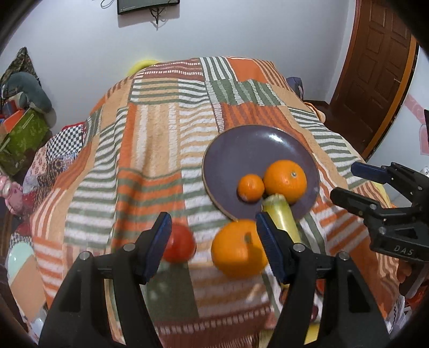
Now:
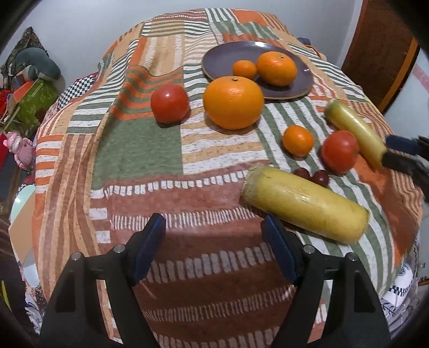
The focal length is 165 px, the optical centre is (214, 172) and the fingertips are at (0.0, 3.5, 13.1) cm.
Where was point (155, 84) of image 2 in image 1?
[151, 194]
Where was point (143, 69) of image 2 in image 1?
[136, 174]
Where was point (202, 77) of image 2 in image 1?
[203, 194]
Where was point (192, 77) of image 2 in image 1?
[192, 192]
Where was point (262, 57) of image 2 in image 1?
[271, 171]
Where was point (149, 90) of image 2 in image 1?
[145, 202]
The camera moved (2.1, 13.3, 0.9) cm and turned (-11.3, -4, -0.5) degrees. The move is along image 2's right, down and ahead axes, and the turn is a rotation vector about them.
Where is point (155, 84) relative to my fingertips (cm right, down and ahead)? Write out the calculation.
Same point in image 1: (151, 194)
Lens distortion: too large to triangulate
Depth ≈ 23.5 cm
Right of the camera ≈ -10.0 cm
Down from the camera ≈ -14.7 cm
From the fingertips = (right, down, depth) − fingertips = (-10.0, -14.7, 23.5) − (0.0, 3.5, 13.1) = (-10.0, -18.2, 10.4) cm
Between the fingers? no
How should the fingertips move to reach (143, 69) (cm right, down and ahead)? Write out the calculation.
Same point in image 1: (136, 174)
Lens distortion: too large to triangulate
Depth ≈ 22.1 cm
Right of the camera ≈ -12.2 cm
Down from the camera ≈ -17.7 cm
From the fingertips = (right, down, depth) − fingertips = (-12.2, -17.7, 22.1) − (0.0, 3.5, 13.1) = (-12.2, -21.2, 9.0) cm
Between the fingers? no
